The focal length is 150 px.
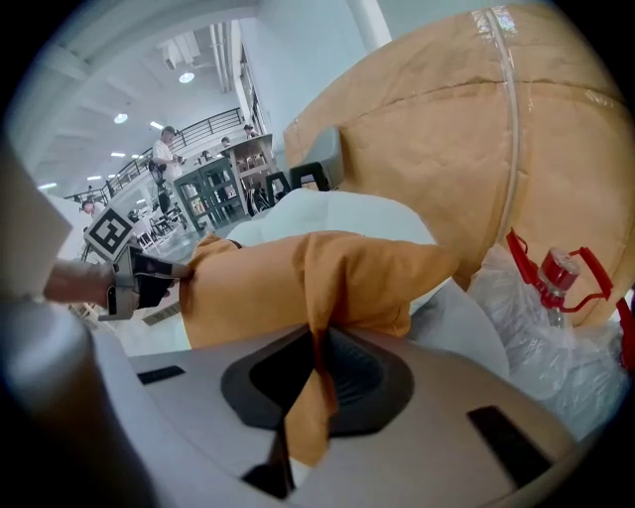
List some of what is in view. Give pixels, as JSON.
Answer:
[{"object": "pillow", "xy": [299, 283]}]

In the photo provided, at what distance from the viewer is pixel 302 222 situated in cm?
33.0

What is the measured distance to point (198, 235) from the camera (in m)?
1.616

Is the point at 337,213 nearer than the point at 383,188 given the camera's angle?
Yes

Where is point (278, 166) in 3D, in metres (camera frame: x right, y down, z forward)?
(-0.437, -0.936, 1.522)

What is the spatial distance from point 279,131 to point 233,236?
5.982 ft

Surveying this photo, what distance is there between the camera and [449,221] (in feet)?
1.223

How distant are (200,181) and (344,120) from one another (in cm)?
193.1

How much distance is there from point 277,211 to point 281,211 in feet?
0.069

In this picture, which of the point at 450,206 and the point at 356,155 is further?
the point at 356,155

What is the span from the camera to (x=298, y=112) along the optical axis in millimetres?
967

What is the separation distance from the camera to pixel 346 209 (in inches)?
10.55

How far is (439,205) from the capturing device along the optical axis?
1.275ft

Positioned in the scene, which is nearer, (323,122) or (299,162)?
(323,122)

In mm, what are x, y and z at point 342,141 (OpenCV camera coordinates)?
(126, -534, 637)

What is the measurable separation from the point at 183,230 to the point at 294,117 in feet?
7.997

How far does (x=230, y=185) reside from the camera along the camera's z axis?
1.753 meters

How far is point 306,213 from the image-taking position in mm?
324
